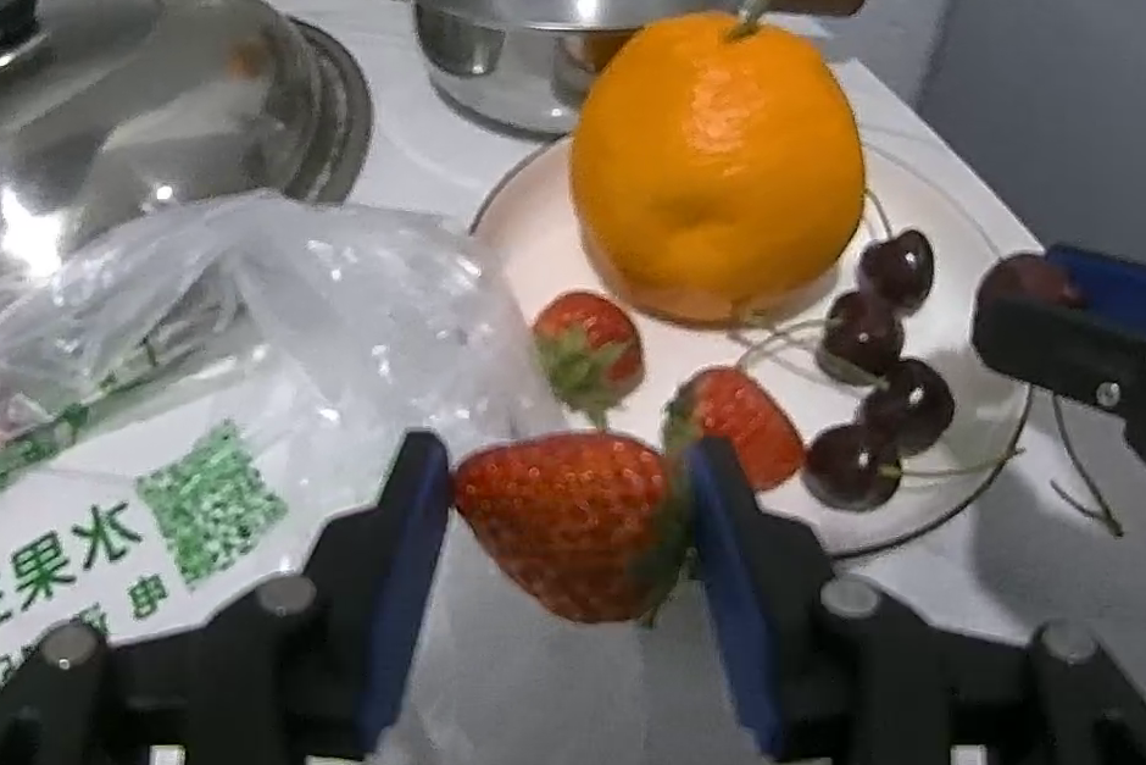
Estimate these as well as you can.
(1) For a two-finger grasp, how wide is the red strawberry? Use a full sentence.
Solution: The red strawberry has a width of 33mm.
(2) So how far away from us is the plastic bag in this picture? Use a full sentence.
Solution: Seen from the camera, the plastic bag lies at a depth of 204mm.
